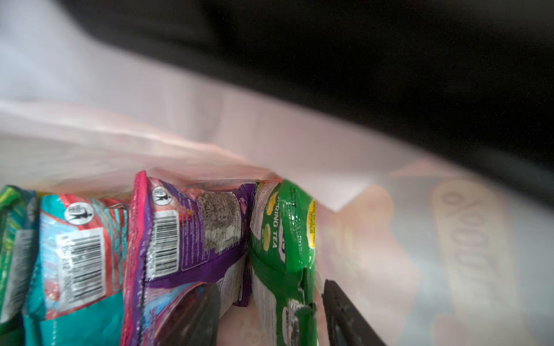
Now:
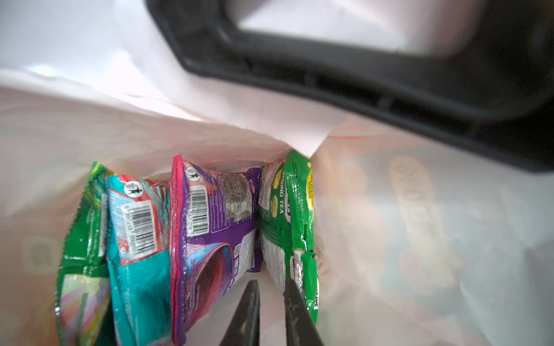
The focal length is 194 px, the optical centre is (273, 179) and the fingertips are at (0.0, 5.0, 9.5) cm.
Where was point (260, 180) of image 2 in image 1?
[253, 199]
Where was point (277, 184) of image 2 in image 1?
[271, 209]
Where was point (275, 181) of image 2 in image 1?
[268, 205]
